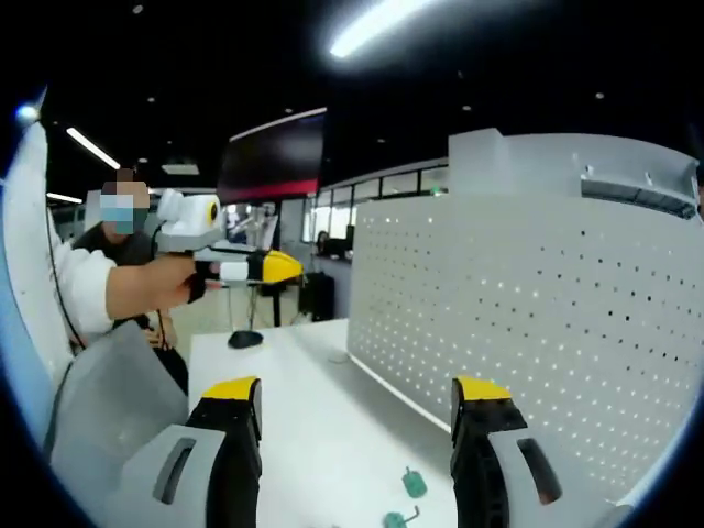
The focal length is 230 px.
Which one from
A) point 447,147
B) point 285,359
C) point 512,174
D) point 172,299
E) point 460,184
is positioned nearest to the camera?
point 172,299

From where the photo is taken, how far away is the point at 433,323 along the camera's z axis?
344mm

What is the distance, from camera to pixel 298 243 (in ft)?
16.678

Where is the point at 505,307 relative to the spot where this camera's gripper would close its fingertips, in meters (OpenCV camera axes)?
(0.174, -0.012, 0.118)

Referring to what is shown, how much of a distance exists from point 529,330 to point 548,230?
119mm

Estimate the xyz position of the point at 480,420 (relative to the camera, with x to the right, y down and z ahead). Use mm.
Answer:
(44, 53, 62)

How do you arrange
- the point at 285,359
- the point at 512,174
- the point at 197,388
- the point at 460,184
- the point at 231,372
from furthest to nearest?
the point at 460,184 → the point at 512,174 → the point at 285,359 → the point at 231,372 → the point at 197,388

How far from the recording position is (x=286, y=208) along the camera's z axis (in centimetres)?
529.9

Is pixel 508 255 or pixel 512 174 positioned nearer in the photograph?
pixel 508 255

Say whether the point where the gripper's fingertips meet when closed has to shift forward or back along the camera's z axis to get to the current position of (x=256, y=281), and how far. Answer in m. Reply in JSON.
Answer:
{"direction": "forward", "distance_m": 0.120}

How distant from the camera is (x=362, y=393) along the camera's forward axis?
0.415 meters

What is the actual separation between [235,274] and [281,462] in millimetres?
257

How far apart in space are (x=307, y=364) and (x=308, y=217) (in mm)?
5242

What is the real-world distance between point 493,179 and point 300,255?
410.3 cm

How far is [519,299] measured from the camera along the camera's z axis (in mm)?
229

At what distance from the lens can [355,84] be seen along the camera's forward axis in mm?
1921

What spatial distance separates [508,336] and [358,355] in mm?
361

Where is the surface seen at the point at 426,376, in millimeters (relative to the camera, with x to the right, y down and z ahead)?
(118, 176, 352)

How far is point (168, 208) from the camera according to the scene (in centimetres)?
19.2

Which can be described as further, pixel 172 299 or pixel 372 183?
pixel 372 183

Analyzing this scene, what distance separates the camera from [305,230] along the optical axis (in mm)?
5405

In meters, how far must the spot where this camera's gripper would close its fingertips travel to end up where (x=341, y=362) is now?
0.433

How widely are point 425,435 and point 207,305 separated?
11.589 ft

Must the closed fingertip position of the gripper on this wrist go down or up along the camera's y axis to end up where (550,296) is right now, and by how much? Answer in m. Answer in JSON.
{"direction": "up", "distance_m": 0.028}

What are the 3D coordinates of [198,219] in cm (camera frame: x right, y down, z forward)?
(-17.6, -5.9, 21.2)

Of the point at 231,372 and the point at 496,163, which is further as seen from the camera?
the point at 496,163

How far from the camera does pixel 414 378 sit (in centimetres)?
37.5
